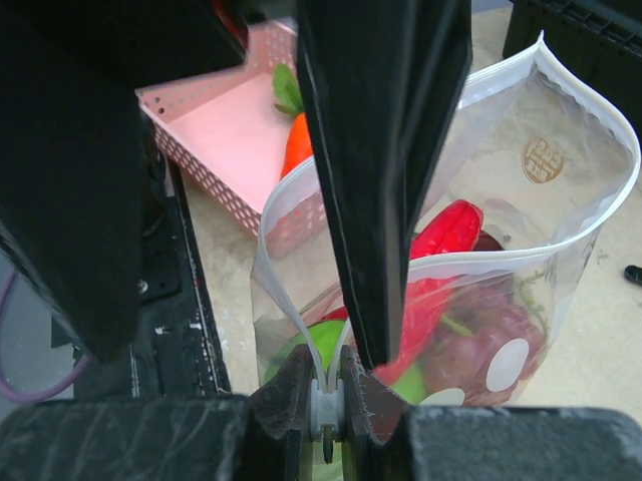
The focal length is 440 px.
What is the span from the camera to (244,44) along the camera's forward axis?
0.12 metres

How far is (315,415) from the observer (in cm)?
10.1

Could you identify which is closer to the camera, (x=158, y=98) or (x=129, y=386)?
(x=129, y=386)

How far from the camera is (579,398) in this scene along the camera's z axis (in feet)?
1.10

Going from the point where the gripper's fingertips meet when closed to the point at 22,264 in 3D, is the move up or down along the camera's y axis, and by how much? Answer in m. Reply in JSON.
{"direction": "up", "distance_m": 0.033}

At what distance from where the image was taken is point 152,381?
36.3cm

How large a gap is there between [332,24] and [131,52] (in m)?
0.07

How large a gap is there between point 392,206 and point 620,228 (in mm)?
462

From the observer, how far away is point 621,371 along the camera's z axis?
347 millimetres

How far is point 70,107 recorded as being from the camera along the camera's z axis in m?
0.10

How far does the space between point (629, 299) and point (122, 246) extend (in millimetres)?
433

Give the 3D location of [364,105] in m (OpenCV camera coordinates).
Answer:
(0.006, -0.019, 0.062)

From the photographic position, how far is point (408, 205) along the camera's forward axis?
0.09 m

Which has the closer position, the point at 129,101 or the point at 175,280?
the point at 129,101

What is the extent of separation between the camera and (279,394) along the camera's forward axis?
0.09 m

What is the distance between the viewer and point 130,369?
14.53 inches

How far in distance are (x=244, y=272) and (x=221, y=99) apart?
0.28 m

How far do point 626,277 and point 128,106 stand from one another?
0.45 m

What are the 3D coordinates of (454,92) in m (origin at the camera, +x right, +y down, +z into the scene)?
(0.030, -0.034, 0.098)

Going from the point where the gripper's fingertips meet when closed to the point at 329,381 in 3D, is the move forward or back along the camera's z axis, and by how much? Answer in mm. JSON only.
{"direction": "back", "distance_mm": 32}

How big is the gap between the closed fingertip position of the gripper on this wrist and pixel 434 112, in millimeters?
86

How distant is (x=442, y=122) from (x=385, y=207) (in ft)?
0.12

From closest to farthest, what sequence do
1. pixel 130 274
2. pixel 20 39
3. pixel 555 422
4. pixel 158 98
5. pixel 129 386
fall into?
1. pixel 555 422
2. pixel 20 39
3. pixel 130 274
4. pixel 129 386
5. pixel 158 98

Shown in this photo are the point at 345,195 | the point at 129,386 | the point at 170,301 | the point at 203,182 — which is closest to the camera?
the point at 345,195

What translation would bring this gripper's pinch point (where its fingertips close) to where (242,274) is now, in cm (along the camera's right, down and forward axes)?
(-7.9, -0.5, 28.3)

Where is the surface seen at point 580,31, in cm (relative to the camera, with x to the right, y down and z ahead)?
(29.6, -23.8, 48.5)
